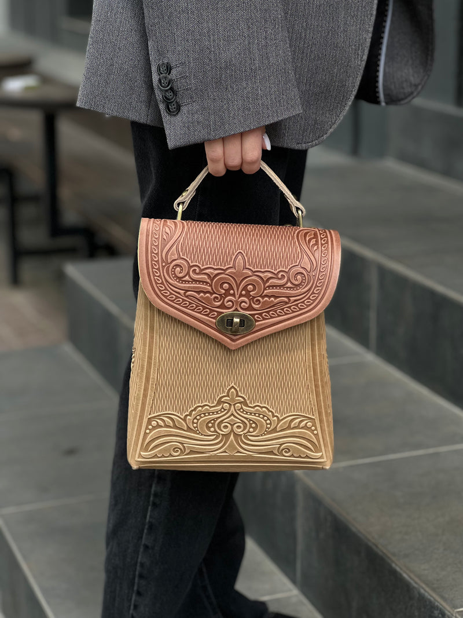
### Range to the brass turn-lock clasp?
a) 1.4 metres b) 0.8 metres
a

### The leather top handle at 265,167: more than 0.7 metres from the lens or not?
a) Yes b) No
a

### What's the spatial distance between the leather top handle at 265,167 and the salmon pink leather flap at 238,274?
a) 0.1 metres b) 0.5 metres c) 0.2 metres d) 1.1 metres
a

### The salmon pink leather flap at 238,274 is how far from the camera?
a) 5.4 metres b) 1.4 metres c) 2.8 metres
b

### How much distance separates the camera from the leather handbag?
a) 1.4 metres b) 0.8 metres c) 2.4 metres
a

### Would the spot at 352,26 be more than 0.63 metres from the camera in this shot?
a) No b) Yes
b

